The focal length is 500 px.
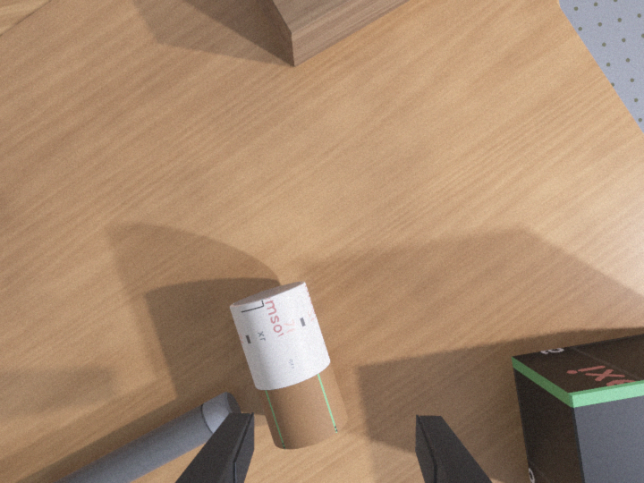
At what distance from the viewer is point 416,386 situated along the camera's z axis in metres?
0.231

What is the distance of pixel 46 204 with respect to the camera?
0.737ft

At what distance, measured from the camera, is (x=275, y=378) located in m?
0.197

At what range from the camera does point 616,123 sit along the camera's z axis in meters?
0.229

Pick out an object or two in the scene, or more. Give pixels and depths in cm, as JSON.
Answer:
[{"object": "battery", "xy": [290, 366], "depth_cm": 19.6}, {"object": "marker", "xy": [157, 444], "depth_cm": 21.4}]

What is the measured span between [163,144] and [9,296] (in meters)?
0.097

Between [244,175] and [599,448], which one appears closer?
[599,448]

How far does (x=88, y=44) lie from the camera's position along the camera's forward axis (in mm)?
223

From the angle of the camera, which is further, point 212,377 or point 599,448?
point 212,377

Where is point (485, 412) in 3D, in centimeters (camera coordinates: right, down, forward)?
(7.5, 7.9, 23.2)

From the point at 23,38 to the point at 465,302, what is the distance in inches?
9.07

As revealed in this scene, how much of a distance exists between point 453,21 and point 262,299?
0.150 m

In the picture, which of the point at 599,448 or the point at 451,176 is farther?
the point at 451,176

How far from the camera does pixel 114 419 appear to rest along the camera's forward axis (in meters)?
0.228

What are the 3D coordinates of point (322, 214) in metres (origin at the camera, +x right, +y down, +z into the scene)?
(0.000, -0.012, 0.228)

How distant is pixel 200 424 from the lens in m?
0.214

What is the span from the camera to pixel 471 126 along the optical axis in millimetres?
228

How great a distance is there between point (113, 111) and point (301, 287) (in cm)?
11.6
